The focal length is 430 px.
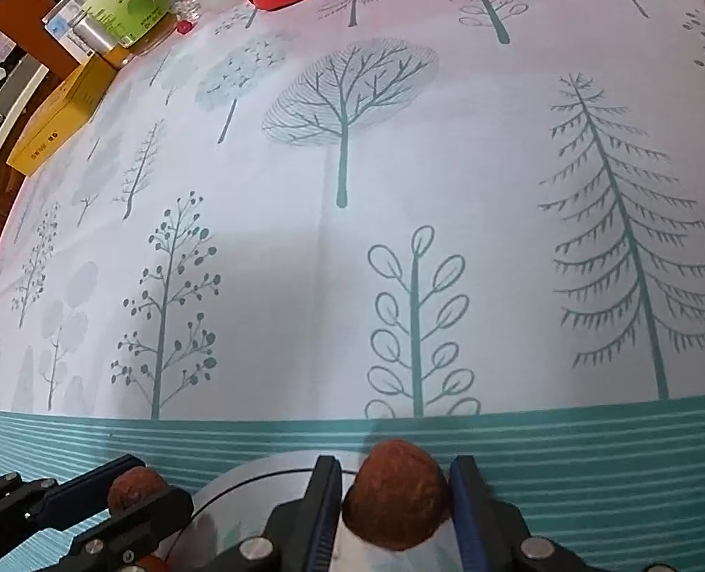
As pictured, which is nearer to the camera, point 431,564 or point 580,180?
point 431,564

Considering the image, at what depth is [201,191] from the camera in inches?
8.79

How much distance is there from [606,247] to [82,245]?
327 millimetres

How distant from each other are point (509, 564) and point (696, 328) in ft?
0.321

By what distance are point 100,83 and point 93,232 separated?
0.292 m

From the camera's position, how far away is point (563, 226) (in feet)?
0.436

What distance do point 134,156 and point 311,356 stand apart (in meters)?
0.243

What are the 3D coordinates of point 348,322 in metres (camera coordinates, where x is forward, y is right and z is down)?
(0.152, -0.001, 0.013)

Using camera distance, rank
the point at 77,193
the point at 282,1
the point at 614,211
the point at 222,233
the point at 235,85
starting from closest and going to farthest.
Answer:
the point at 614,211 < the point at 222,233 < the point at 235,85 < the point at 282,1 < the point at 77,193

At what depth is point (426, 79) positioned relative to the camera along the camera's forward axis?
18.9cm

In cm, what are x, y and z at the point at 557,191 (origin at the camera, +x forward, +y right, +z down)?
(13.9, 7.3, -3.7)

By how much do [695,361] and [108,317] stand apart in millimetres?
280

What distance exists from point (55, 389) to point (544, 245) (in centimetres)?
29.3

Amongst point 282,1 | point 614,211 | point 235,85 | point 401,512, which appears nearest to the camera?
point 401,512

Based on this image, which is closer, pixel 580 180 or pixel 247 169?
pixel 580 180

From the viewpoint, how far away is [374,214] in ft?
0.545

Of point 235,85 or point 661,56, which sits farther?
point 235,85

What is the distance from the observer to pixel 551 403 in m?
0.113

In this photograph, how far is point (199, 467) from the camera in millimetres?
155

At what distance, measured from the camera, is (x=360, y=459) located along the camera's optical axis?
13.0 centimetres

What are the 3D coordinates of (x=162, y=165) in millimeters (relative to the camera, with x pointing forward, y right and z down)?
(258, -128, -85)

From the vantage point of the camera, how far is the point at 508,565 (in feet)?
0.203

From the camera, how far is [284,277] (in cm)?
17.2
